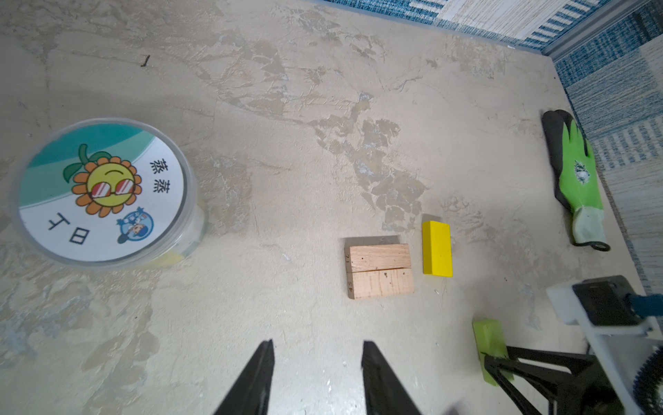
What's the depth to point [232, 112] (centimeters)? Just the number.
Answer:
25.6
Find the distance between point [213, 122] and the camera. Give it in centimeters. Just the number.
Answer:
24.7
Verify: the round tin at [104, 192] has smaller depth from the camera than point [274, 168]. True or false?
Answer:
True
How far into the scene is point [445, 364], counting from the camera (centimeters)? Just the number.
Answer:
26.3
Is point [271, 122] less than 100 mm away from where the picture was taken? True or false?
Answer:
False
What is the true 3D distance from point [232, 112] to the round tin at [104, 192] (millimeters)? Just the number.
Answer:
156
